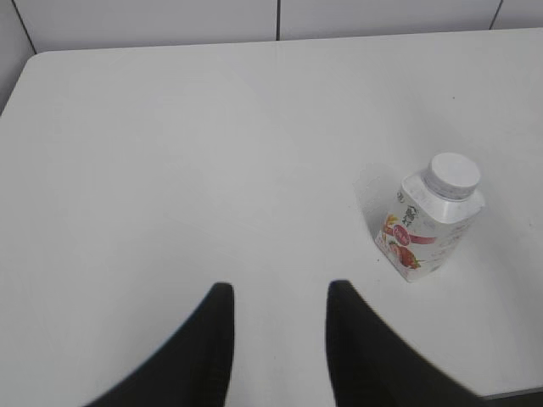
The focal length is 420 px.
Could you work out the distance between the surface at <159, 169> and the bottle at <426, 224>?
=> 0.302 meters
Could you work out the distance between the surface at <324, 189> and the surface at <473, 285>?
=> 0.169 meters
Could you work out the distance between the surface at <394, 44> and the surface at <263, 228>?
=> 0.396 meters
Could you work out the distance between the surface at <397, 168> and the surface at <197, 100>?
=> 0.280 meters
